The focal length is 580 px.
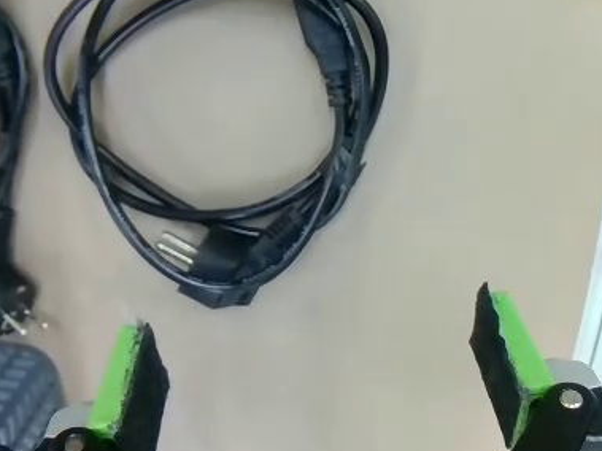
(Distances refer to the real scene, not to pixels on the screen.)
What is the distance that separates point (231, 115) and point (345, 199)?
70 millimetres

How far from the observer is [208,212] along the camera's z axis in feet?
0.93

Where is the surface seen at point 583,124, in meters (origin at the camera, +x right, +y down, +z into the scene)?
(0.148, -0.051, 0.274)

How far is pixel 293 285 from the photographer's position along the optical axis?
30.1 cm

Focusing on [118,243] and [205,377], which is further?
[205,377]

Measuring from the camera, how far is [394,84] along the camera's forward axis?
269mm

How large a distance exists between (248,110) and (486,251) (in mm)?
144

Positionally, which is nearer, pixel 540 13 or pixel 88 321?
pixel 540 13

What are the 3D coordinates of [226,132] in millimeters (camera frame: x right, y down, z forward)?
(-37, -45, 277)

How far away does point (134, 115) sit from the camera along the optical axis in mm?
276

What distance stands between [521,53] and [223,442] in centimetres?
27.8

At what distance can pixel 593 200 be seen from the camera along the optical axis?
286mm

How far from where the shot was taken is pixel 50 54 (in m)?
0.24

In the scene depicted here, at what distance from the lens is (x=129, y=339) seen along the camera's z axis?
132 mm

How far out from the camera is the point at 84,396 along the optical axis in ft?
1.07

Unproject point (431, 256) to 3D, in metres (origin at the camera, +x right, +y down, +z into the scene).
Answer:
(0.068, 0.017, 0.296)

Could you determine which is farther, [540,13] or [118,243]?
[118,243]

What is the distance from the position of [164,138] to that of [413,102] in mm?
124

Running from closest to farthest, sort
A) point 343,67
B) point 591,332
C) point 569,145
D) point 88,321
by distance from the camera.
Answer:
point 343,67 → point 569,145 → point 88,321 → point 591,332

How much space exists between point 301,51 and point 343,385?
18.3 cm

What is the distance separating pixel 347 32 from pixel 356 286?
0.13 m

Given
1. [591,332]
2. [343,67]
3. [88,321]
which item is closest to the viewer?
[343,67]

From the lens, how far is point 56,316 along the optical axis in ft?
1.02
